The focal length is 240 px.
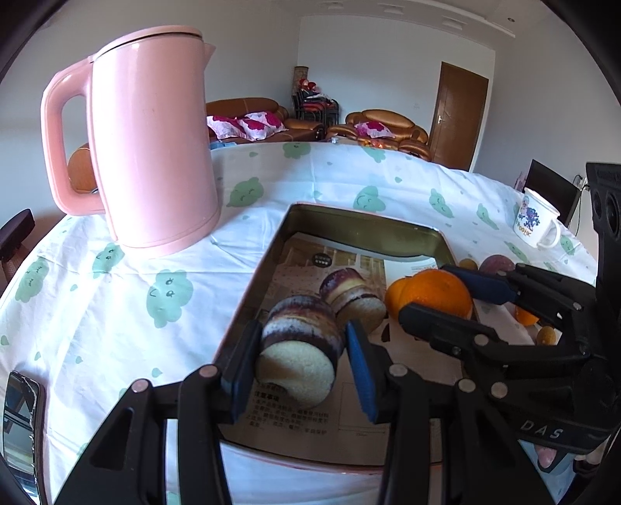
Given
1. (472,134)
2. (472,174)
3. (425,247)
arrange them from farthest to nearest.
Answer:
(472,134), (472,174), (425,247)

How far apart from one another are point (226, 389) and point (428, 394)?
0.071 metres

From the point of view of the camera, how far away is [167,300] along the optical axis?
17.2 cm

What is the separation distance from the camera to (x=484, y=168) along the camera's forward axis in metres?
2.770

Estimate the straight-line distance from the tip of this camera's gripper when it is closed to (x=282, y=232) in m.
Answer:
0.092

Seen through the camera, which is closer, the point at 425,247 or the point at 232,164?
the point at 425,247

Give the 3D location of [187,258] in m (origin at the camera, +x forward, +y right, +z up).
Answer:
(0.213, -0.114, 0.007)

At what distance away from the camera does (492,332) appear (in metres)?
0.078

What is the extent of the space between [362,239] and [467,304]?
5.29 inches

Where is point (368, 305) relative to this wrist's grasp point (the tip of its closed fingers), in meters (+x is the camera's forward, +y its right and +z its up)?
(0.013, 0.041, 0.010)

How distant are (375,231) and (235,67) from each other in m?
3.474

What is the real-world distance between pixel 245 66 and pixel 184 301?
12.035 feet

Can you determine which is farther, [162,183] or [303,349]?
[162,183]

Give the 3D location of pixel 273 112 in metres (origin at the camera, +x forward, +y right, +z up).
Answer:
(2.906, -0.436, 2.225)

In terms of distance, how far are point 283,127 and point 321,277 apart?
3.144 metres

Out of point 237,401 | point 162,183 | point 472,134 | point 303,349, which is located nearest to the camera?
point 237,401

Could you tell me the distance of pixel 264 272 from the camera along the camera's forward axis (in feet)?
0.525

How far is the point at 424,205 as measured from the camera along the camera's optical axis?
13.64 inches

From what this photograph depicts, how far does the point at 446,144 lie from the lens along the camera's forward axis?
3.220 m

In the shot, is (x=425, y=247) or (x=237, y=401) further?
(x=425, y=247)

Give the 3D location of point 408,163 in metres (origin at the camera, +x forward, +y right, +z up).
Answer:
(0.361, 0.183, 0.179)

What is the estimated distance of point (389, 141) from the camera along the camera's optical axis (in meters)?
2.792

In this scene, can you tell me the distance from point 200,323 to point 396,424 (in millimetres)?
148

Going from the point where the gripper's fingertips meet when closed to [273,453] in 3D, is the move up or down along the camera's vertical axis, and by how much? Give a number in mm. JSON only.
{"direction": "down", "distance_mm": 62}

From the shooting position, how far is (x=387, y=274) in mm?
216

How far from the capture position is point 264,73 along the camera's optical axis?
275.9 cm

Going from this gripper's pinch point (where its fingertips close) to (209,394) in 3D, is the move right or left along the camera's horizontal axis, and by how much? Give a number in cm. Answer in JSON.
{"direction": "left", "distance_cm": 3.1}
